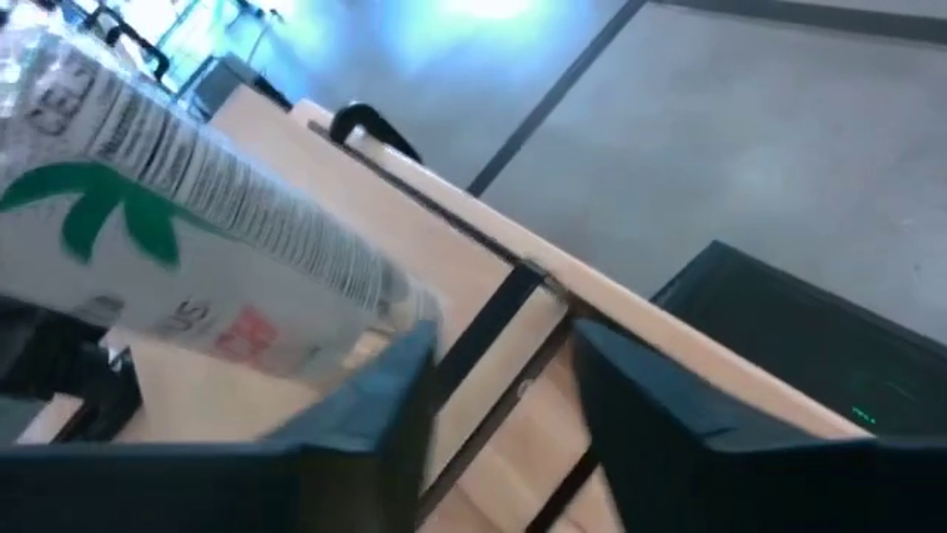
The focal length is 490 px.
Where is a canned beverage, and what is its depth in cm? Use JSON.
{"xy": [166, 243], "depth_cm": 11.4}
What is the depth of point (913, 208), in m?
0.995
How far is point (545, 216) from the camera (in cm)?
145.8
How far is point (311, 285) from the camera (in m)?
0.143
